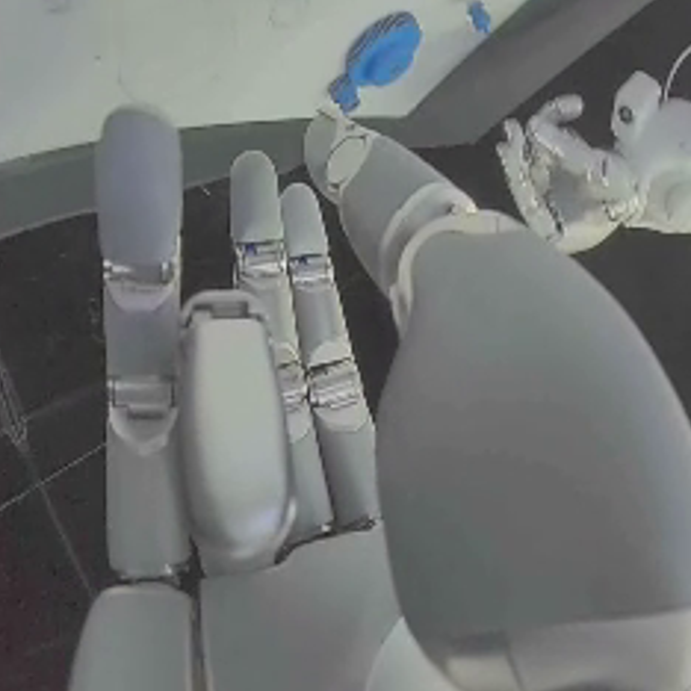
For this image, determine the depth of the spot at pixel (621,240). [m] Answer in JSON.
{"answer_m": 0.859}

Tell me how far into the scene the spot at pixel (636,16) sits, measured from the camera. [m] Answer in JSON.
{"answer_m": 0.491}

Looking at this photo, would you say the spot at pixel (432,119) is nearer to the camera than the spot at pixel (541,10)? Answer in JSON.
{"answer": false}

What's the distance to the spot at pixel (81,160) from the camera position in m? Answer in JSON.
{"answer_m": 0.205}

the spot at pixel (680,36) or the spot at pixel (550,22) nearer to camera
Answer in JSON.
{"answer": "spot at pixel (550,22)"}

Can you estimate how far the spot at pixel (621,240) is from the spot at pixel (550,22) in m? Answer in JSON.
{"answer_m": 0.687}

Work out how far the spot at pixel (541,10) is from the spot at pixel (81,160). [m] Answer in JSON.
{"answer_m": 0.440}

